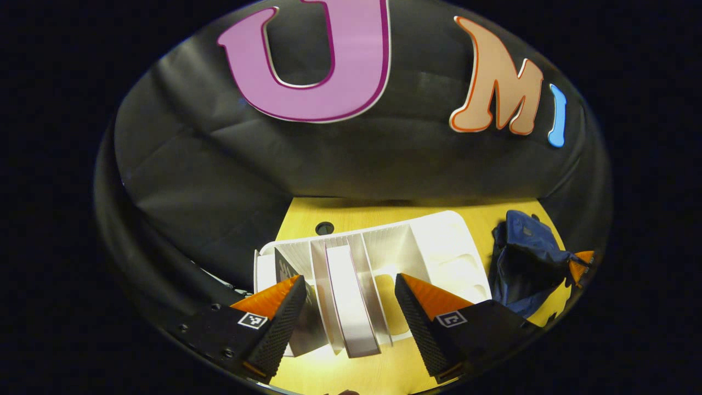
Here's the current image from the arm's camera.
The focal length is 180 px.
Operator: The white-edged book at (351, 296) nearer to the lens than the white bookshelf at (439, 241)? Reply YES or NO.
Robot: YES
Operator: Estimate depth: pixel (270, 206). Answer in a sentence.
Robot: I'd estimate 49.7cm.
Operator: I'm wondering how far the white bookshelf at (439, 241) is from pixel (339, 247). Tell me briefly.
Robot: Roughly 15.3cm in a straight line.
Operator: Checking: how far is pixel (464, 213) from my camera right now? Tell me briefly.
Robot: 48.6cm.
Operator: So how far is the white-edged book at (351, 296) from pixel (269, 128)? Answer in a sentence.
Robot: They're about 31.9cm apart.
